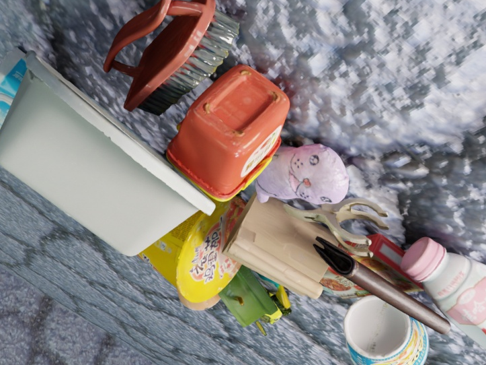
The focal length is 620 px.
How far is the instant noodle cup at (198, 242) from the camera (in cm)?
75.8
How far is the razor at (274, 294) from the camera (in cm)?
90.8
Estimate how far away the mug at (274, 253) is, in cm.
66.4
